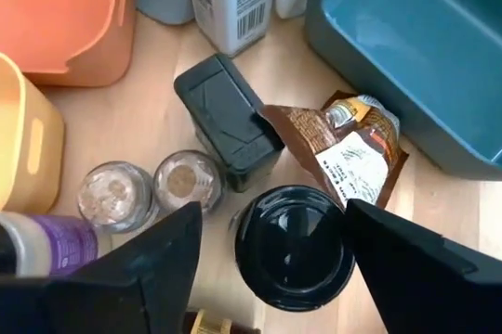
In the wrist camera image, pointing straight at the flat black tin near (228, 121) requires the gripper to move up.
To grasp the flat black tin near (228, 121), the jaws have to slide left.
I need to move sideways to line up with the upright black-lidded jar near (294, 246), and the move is 9 millimeters to the right.
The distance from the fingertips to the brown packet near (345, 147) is 81 millimeters.
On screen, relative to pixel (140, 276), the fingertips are higher.
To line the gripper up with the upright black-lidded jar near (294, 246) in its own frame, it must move 8 millimeters down.
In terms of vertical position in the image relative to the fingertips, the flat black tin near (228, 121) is further up.
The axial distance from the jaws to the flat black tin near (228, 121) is 45 millimeters.
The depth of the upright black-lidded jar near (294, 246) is 107 millimeters.
